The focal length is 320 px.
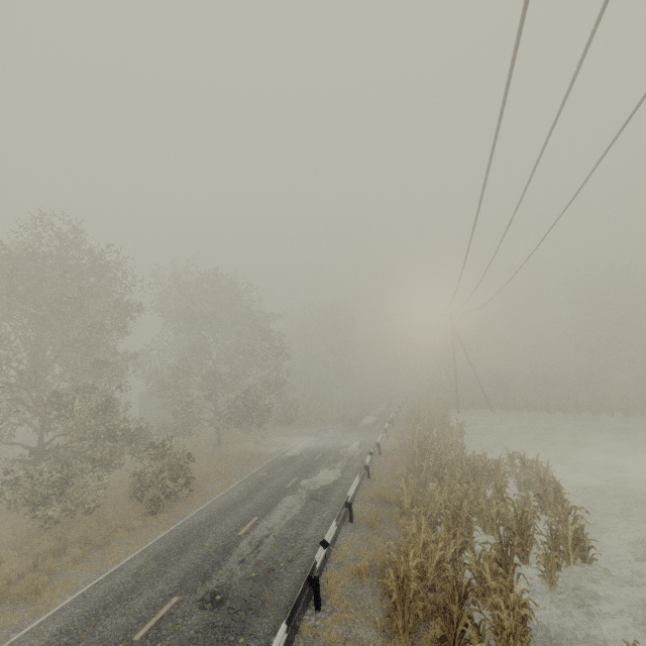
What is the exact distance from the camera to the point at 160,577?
34.8 ft

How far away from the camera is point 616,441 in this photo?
23.7 m

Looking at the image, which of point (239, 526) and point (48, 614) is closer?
point (48, 614)

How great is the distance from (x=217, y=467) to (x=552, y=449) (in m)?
24.1

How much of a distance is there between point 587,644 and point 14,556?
1867 centimetres

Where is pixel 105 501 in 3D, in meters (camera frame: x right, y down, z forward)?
(-12.10, 9.91, 17.97)

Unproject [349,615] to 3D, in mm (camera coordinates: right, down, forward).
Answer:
(720, 7867, 8695)

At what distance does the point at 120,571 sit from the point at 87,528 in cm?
544

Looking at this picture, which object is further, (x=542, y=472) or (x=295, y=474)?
(x=295, y=474)

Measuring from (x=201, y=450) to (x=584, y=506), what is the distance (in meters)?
27.1

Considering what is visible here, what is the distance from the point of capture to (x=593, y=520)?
13.4 meters

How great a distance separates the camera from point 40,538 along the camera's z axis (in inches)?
556

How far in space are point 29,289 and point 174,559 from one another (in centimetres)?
1466

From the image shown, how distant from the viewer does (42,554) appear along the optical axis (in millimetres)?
12930

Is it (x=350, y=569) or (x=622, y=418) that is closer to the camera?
(x=350, y=569)

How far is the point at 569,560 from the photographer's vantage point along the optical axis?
33.9ft

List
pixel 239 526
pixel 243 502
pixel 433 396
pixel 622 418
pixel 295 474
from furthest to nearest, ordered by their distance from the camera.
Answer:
pixel 433 396 → pixel 622 418 → pixel 295 474 → pixel 243 502 → pixel 239 526

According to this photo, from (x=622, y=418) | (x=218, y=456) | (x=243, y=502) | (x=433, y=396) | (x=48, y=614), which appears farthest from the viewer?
(x=433, y=396)
